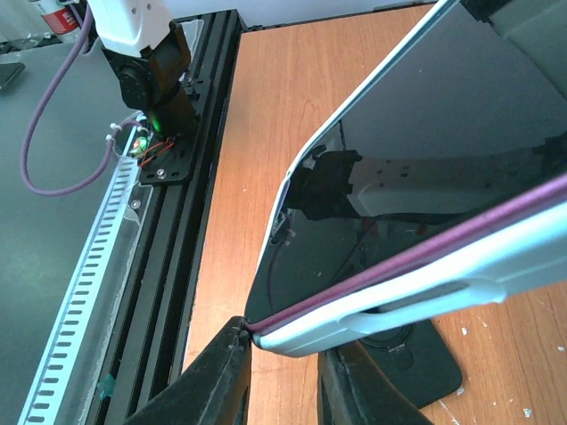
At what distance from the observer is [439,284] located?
51mm

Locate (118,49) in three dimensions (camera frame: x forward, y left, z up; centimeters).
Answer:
(35.5, 17.0, 16.8)

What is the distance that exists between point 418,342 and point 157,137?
40.1cm

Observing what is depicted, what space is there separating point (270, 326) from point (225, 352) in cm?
1.3

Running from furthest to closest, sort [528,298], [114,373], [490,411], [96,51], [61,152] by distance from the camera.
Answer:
1. [96,51]
2. [61,152]
3. [114,373]
4. [528,298]
5. [490,411]

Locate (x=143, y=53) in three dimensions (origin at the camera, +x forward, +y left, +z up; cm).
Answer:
(35.6, 14.4, 16.3)

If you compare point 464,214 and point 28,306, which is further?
point 28,306

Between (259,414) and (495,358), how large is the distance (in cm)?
20.1

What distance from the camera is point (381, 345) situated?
0.296 metres

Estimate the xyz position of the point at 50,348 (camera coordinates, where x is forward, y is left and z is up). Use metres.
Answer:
(0.361, 0.244, -0.143)

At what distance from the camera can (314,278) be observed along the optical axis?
0.077m

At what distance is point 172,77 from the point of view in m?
0.396

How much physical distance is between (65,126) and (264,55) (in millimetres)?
344

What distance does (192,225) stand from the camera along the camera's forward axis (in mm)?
415

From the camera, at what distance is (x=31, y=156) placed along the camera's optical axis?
54.0 cm

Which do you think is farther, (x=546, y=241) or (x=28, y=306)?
(x=28, y=306)

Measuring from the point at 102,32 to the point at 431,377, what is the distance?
1.440ft

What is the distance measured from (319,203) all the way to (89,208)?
0.449m

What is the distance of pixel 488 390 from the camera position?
27.4cm

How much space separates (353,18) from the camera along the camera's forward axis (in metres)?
0.574

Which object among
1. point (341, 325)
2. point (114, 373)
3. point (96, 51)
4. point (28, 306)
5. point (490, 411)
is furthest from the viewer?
point (96, 51)

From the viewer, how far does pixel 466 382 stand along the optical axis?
0.916 feet
